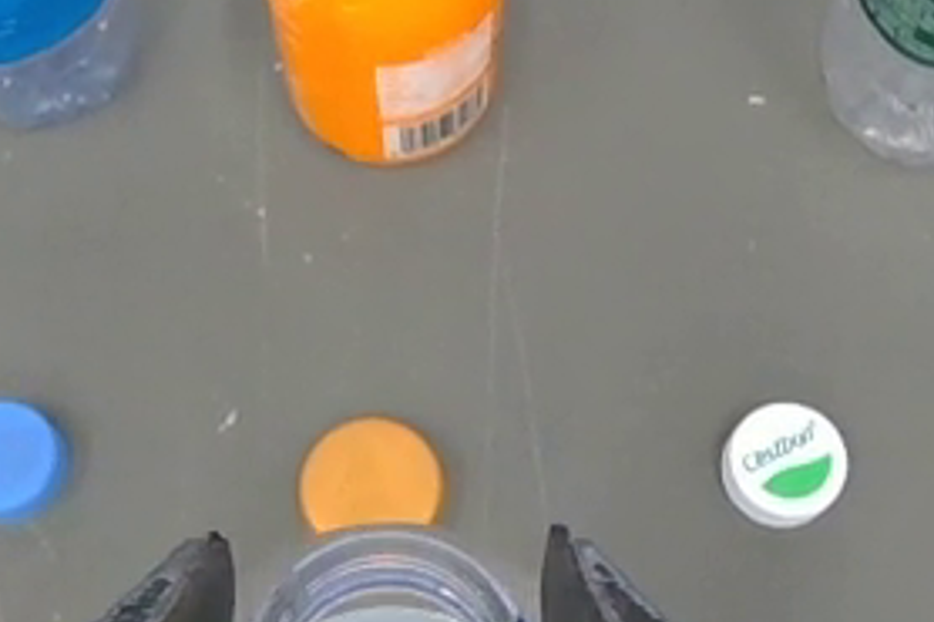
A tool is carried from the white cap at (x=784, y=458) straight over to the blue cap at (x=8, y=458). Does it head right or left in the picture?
Left.
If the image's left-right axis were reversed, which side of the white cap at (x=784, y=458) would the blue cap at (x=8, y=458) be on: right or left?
Right.
